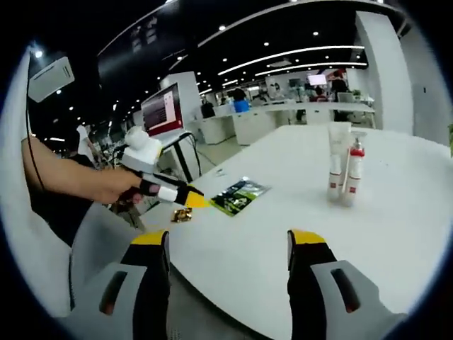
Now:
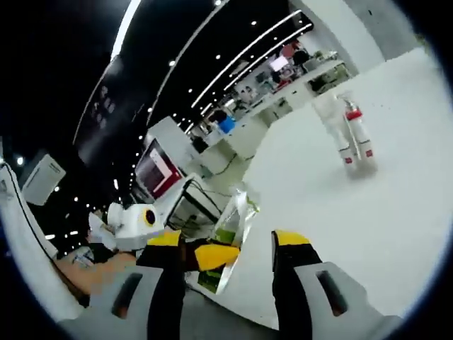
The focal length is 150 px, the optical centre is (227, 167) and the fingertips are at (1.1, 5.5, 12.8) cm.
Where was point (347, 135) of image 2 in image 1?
[343, 165]
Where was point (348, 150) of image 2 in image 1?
[338, 177]
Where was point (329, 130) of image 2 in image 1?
[331, 153]
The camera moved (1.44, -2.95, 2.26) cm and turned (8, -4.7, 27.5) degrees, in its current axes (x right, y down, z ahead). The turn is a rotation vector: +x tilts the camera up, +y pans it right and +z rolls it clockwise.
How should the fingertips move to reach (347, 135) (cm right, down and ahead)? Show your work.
Same point in image 1: (343, 165)
Lens distortion: too large to triangulate
Estimated depth ≈ 21.7 cm
Right of the camera ≈ 23.3 cm
Down from the camera ≈ -6.1 cm
Offset = (right, down, depth) - fingertips = (23.3, -6.1, 21.7) - (1.1, 5.5, 12.8) = (22.2, -11.6, 8.9) cm
If I closed now, would that point be between the fingertips? no
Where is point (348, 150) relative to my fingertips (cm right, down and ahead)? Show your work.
Same point in image 1: (338, 177)
Lens distortion: too large to triangulate
Estimated depth ≈ 21.6 cm
Right of the camera ≈ 23.0 cm
Down from the camera ≈ -3.2 cm
Offset = (right, down, depth) - fingertips = (23.0, -3.2, 21.6) - (1.1, 5.5, 12.8) = (21.9, -8.7, 8.8) cm
If I closed now, would that point be between the fingertips? no
